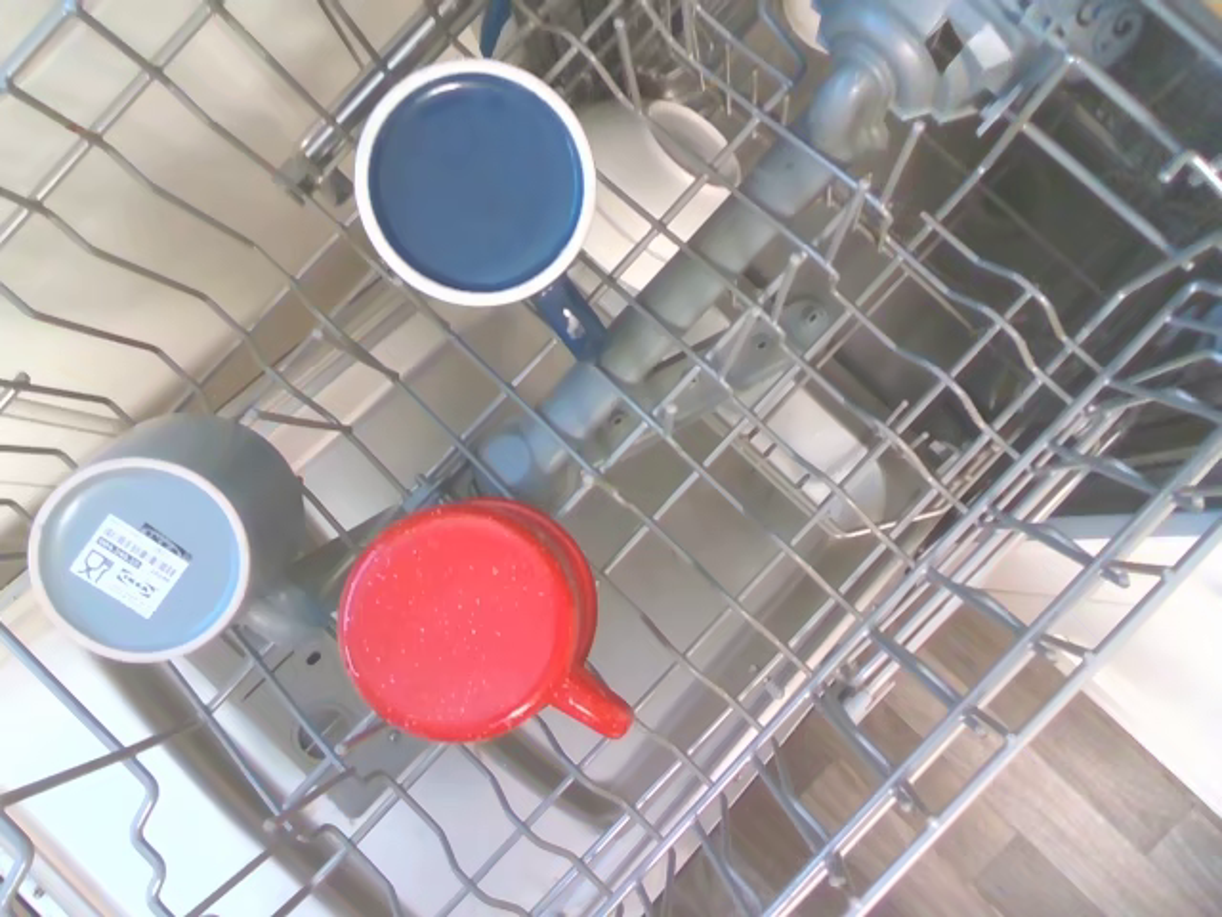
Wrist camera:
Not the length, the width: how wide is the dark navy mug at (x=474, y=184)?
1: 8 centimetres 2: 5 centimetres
1
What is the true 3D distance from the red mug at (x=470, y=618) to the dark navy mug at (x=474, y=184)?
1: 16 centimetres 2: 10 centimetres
1
